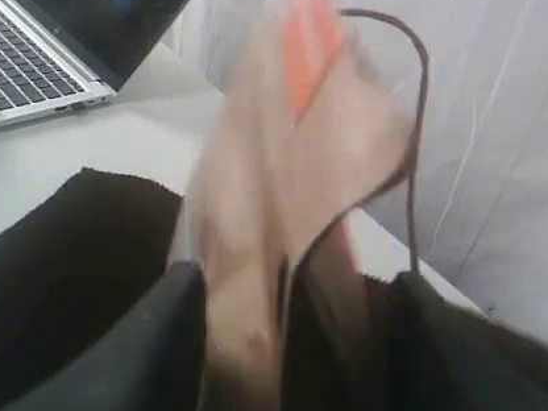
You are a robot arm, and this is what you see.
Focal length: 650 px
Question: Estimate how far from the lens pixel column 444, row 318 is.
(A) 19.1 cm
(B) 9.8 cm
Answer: B

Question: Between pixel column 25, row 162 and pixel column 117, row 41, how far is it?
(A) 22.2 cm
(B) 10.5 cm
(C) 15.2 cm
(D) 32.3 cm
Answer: A

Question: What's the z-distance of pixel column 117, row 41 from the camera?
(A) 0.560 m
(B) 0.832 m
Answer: B

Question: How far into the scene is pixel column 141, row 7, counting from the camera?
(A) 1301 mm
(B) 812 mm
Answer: B

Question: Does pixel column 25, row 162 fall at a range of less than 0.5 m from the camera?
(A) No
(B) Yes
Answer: A

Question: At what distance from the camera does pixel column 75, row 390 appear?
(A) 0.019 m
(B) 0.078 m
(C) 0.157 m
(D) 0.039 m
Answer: B

